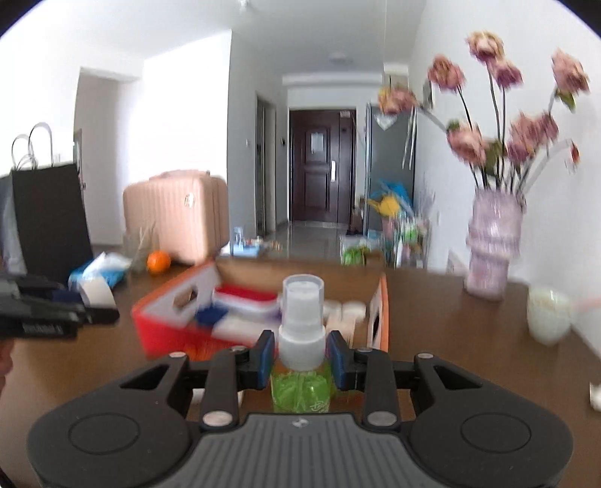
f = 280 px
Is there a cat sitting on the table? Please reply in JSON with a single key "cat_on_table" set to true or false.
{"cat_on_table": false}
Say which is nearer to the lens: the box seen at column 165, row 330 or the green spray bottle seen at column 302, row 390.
green spray bottle
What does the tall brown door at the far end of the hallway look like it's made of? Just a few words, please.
dark brown wood
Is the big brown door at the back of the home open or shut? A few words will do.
it looks shut
